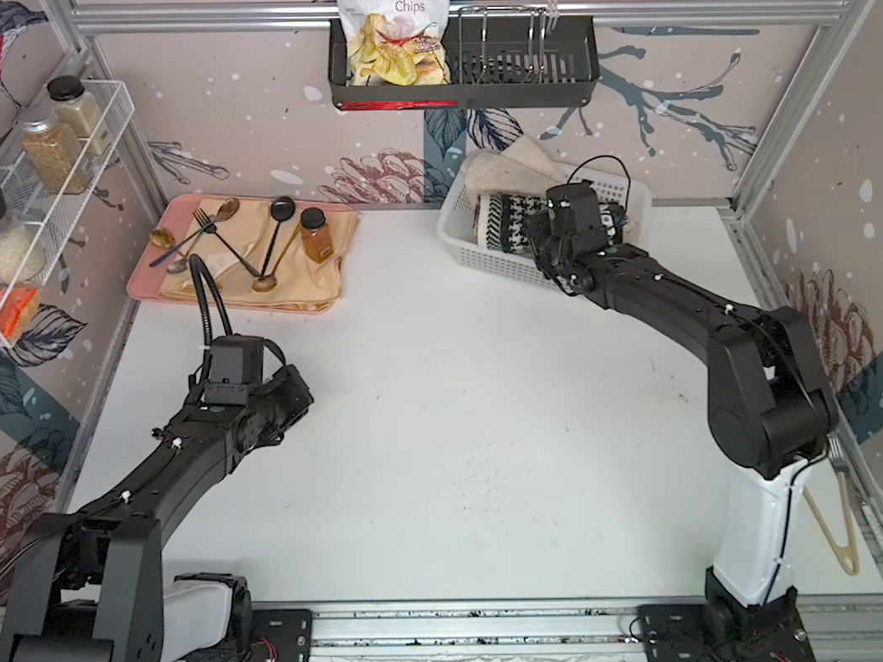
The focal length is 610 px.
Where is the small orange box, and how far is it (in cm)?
(9, 310), 66.8 cm
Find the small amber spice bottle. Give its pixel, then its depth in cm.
(317, 245), 109.9 cm
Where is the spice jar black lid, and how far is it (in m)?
(74, 108), 0.817 m
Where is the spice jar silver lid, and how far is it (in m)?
(54, 151), 0.763 m
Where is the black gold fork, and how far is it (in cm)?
(202, 220), 120.2 cm
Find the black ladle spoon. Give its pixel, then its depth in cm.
(283, 209), 121.6 cm
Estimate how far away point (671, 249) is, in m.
1.156
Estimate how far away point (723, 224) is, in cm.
120.6
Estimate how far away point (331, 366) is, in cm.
104.5
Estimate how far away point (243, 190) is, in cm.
124.3
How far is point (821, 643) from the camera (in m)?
0.751
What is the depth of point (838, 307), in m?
1.004
